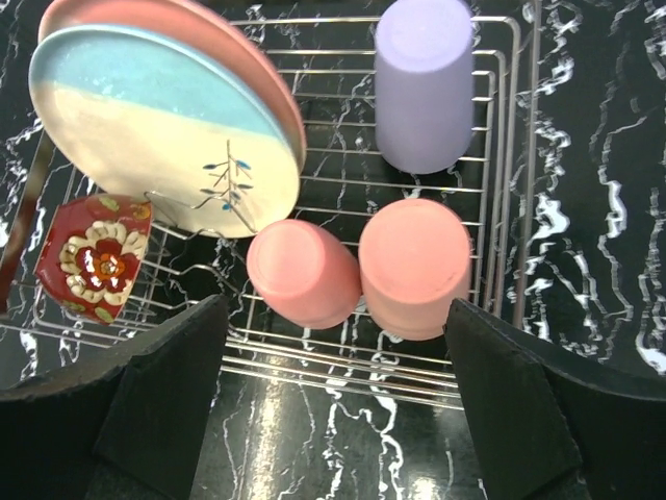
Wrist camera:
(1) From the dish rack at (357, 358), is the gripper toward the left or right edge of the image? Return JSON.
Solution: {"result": "left"}
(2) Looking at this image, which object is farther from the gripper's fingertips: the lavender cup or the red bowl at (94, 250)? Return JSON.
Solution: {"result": "red bowl"}
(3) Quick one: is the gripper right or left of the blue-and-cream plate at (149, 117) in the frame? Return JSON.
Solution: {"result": "right"}
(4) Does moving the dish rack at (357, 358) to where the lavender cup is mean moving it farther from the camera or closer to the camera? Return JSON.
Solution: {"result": "closer"}
